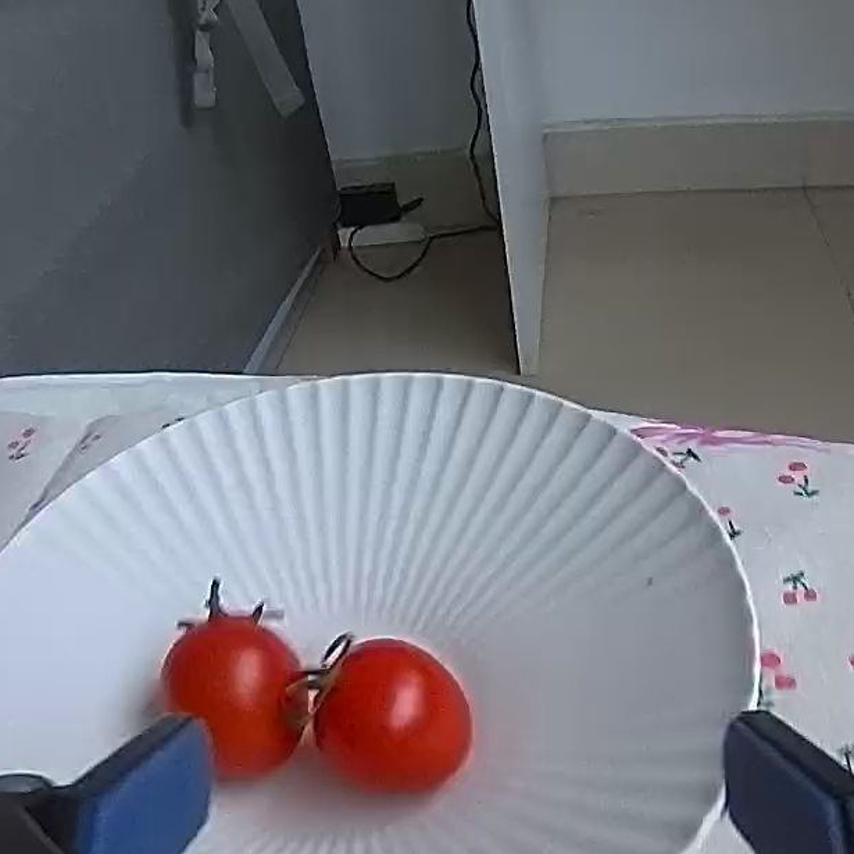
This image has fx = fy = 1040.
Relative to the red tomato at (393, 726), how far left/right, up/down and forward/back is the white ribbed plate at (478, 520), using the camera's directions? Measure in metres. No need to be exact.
right 0.02 meters; up 0.05 meters; forward 0.06 meters
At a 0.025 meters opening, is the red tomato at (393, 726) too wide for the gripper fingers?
yes
